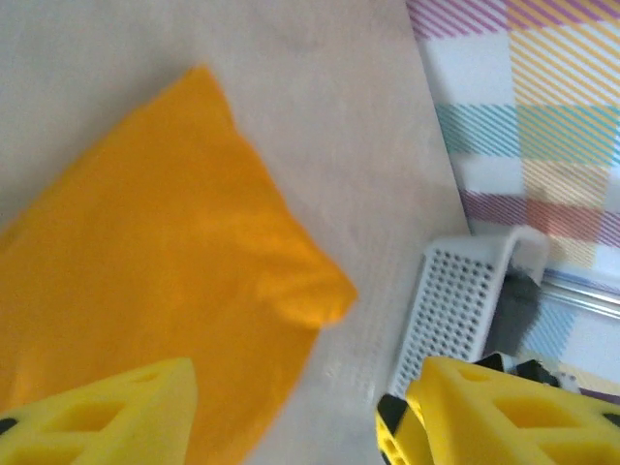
Operator: Tell me the distance between point (29, 312) and point (281, 103).
a. 11 centimetres
b. 7 centimetres
c. 31 centimetres
d. 19 centimetres
Robot: d.
Operator: Tell me the distance between point (346, 231) and point (596, 32).
a. 13 centimetres
b. 25 centimetres
Robot: b.
Operator: Tell me the distance between point (340, 206) and point (484, 448).
a. 40 centimetres
b. 57 centimetres
c. 20 centimetres
d. 28 centimetres
Robot: d.
Operator: Point (596, 32) is further than point (484, 448) by how much?
a. 47 centimetres
b. 24 centimetres
Robot: b.
Operator: How much distance separates the camera from point (340, 206)?
a. 34 centimetres
b. 311 centimetres
c. 149 centimetres
d. 71 centimetres
Robot: a.
Operator: Is it the case that point (281, 103) lies farther from the camera than point (81, 329)?
a. Yes
b. No
Robot: a.
